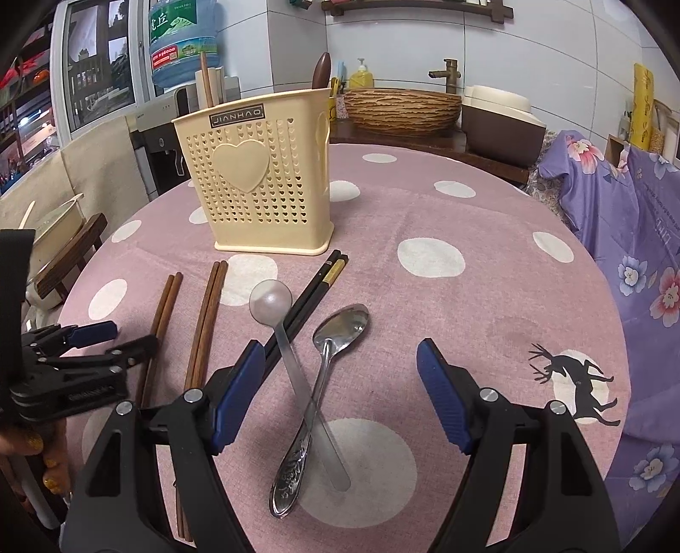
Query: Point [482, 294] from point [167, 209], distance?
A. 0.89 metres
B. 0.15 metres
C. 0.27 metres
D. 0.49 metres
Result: D.
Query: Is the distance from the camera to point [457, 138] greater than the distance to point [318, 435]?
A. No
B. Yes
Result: B.
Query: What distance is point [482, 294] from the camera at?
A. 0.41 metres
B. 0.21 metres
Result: B.
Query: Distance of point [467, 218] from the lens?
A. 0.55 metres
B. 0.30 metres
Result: B.
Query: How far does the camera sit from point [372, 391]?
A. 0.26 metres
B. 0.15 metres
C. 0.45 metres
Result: B.
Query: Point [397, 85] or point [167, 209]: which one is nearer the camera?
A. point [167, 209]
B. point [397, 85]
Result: A.
